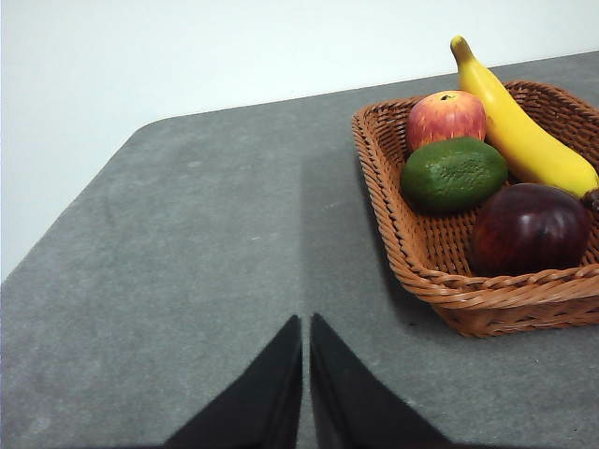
Depth estimate for the point at [231, 111], please. I need it in centimeters. Number only.
Answer:
71.0
Let me know whether the point at [77, 357] is farther from the camera than 46 cm. Write 1 for yes and 0 for no.
Answer:
0
What's the difference between how far the point at [506, 48] is and how far the point at [286, 236] is from the camera? I need it in centimeters. Number only.
Answer:
30.0
what depth is the point at [250, 116] at
I need it in centimeters. Number only.
Answer:
67.1
